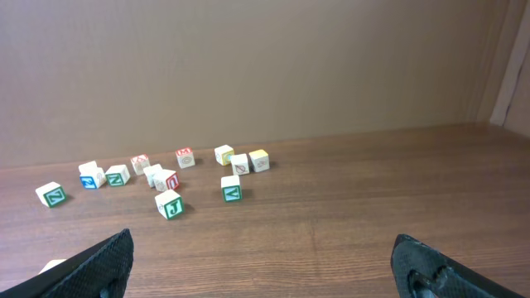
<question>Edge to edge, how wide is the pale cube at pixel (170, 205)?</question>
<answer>3.7 centimeters</answer>
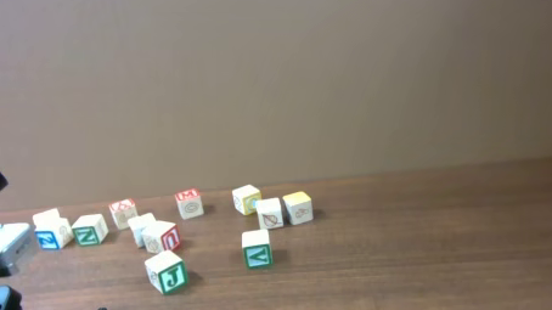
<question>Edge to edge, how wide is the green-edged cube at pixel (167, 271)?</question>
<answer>3.6 centimeters</answer>
